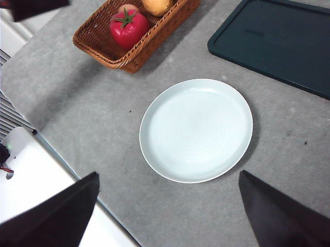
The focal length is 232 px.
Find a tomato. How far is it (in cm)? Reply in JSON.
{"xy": [128, 26], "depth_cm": 47.6}
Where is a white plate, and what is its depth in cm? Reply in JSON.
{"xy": [196, 130], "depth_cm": 38.2}
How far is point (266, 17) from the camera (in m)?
0.439
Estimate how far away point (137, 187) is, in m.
0.376
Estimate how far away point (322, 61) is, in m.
0.362
